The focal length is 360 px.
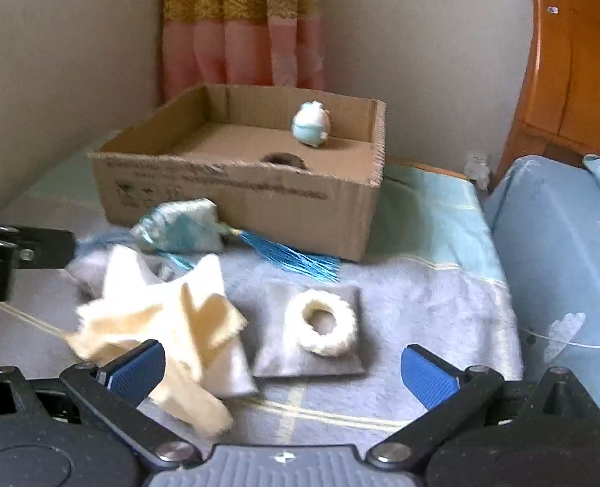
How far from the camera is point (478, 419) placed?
0.226ft

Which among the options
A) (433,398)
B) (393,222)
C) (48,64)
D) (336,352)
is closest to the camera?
(433,398)

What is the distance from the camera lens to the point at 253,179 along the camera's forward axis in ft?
0.893

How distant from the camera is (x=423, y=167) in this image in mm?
466

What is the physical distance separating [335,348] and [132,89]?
66.4 centimetres

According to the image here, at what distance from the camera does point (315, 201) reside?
0.274 m

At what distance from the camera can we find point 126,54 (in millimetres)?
579

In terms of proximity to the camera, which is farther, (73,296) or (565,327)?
(565,327)

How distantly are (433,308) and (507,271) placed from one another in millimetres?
719

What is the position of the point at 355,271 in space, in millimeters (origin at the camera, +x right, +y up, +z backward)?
(46, -23, -299)

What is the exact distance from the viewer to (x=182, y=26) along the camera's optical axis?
647 mm

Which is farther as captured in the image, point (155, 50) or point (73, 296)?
point (155, 50)

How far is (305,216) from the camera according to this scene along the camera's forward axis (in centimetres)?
28.4

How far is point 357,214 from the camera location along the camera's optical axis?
0.900ft

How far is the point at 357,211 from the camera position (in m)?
0.272

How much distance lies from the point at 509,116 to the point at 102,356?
1240 millimetres

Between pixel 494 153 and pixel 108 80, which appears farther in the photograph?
pixel 494 153

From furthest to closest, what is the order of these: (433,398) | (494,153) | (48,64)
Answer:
(494,153)
(48,64)
(433,398)

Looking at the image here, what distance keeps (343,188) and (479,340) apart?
15.1 centimetres

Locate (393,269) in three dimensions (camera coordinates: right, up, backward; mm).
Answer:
(79, -21, -302)

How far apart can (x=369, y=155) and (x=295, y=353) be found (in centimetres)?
30.4

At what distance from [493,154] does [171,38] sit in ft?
3.371

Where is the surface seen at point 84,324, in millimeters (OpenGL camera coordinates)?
(-134, -50, -197)
